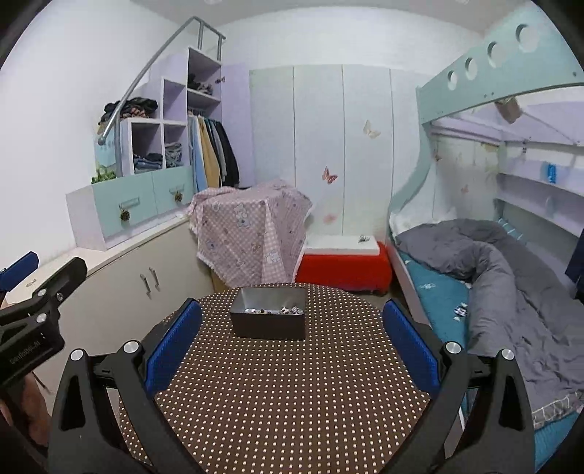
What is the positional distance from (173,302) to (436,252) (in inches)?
58.97

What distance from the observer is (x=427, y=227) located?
1.42 metres

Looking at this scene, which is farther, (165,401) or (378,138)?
(378,138)

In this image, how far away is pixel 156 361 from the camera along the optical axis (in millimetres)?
63

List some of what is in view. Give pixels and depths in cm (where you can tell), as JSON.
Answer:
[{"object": "dark metal box", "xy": [269, 323], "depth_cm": 38.9}, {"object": "brown dotted cover", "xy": [277, 394], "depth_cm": 28.7}, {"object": "pink checked cloth", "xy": [252, 233], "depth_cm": 118.5}, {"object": "low white cabinet", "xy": [120, 277], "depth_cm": 70.7}, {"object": "grey duvet", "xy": [493, 277]}, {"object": "red stool", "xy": [343, 266], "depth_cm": 156.7}]

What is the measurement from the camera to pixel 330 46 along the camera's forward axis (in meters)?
1.32

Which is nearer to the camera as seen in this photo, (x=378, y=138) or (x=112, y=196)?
(x=112, y=196)

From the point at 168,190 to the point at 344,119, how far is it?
134.5 cm

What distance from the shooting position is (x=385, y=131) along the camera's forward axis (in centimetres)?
150.1

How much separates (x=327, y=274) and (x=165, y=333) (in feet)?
5.20

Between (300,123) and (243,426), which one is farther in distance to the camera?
(300,123)

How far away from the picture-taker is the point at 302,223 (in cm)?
162.7

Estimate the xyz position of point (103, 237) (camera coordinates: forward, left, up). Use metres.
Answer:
(0.703, 0.785, 0.003)

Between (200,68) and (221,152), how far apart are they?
0.80 m

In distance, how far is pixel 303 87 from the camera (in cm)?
149.6

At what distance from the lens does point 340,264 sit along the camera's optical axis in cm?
156.6

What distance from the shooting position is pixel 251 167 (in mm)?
1731

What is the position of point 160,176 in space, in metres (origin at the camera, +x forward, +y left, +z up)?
(1.028, 0.694, 0.328)
